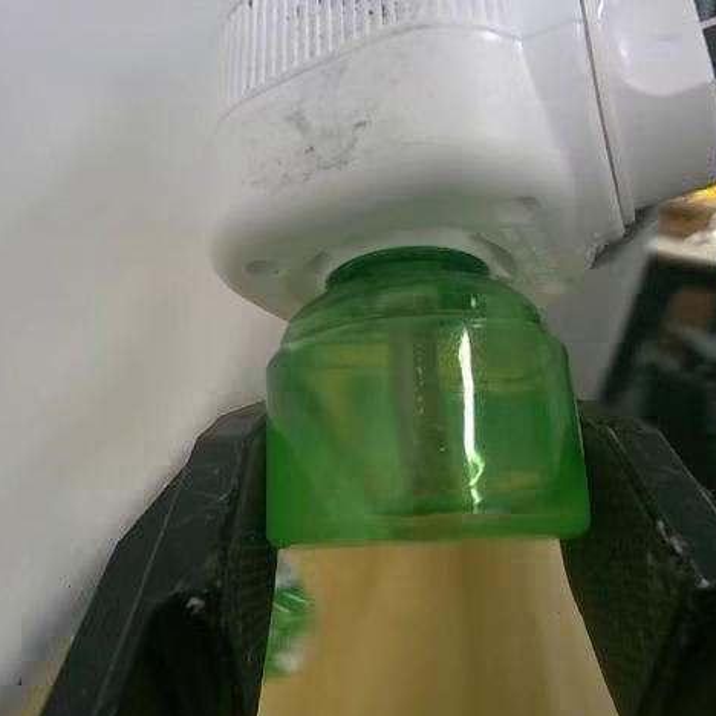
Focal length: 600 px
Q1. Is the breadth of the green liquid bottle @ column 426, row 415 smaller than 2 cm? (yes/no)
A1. no

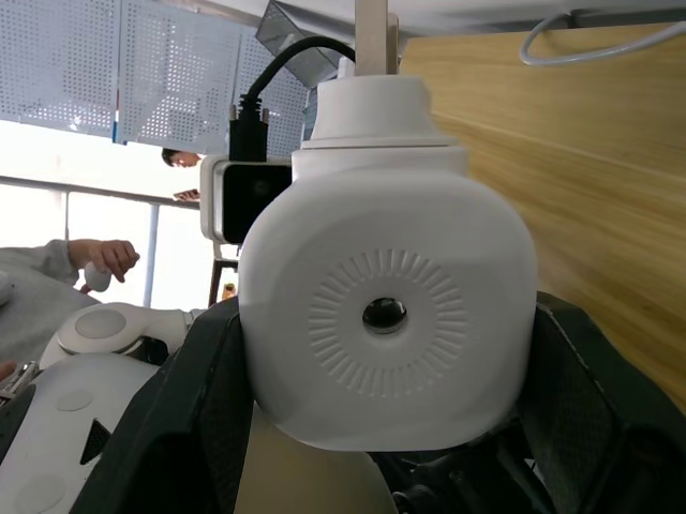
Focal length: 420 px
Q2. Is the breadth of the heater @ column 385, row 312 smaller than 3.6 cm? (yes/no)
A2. no

